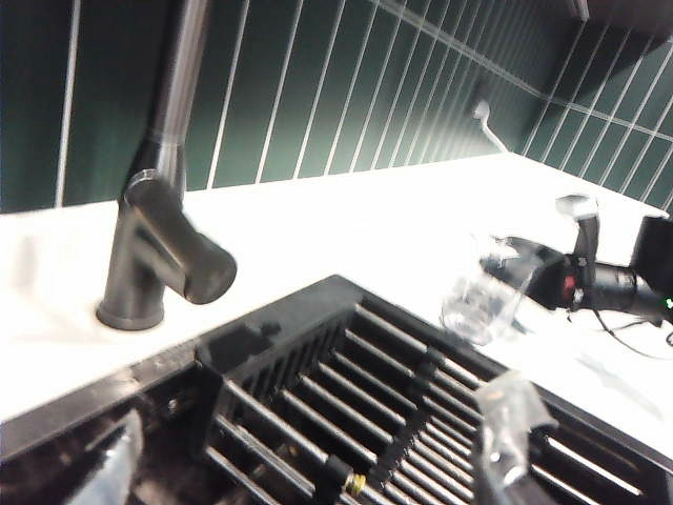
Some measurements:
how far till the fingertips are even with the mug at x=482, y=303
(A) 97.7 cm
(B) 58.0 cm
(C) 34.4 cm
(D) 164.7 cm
C
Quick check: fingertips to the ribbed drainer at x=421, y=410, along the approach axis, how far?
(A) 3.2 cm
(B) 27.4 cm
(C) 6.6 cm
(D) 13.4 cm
B
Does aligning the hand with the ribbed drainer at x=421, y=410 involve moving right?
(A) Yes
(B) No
A
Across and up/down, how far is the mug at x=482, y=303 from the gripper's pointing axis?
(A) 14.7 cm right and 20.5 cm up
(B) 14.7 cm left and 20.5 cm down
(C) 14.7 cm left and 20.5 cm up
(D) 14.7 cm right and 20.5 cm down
D
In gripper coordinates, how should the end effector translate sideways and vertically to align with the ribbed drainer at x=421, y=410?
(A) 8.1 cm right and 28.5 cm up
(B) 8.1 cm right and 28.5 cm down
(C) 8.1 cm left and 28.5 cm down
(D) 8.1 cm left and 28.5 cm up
B
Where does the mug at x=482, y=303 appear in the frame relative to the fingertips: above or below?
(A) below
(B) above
B
